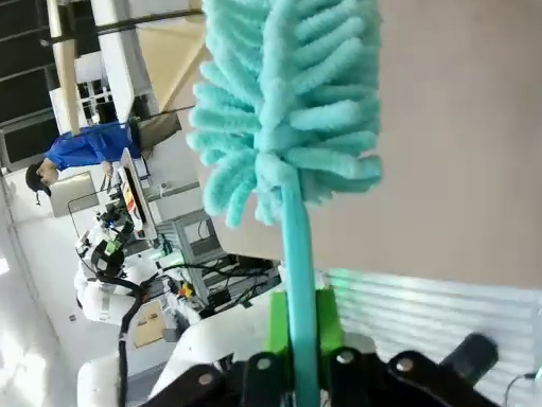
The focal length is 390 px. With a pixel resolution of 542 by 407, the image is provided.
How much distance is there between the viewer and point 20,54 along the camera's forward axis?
4.446 m

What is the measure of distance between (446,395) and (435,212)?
0.393 metres

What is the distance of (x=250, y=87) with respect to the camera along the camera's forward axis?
0.457 ft

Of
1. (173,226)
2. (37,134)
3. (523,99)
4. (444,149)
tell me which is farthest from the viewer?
(37,134)

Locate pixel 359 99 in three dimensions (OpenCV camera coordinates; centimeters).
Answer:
(3.3, -3.8, 13.6)

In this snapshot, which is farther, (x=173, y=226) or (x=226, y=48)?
(x=173, y=226)

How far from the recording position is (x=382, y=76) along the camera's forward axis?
443 mm

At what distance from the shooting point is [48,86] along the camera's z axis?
4.824 metres

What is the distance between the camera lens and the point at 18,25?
4.275 meters

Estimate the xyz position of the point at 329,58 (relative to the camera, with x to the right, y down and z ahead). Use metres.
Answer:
(0.021, -0.052, 0.130)

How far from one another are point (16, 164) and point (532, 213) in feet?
19.962

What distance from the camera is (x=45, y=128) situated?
5.011 meters

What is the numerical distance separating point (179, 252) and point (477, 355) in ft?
6.966

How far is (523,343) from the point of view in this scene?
0.451m

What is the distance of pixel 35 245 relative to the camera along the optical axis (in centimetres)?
496.0

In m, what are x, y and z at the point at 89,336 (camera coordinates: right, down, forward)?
(-2.832, 2.092, 5.346)

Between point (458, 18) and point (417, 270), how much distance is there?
0.326 metres

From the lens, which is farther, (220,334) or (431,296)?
(220,334)

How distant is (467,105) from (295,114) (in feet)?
0.998

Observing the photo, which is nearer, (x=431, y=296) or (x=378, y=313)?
(x=431, y=296)

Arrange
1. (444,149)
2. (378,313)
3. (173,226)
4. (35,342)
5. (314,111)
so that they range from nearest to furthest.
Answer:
(314,111)
(444,149)
(378,313)
(173,226)
(35,342)

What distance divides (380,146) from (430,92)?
0.111 metres

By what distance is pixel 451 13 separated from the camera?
329 millimetres
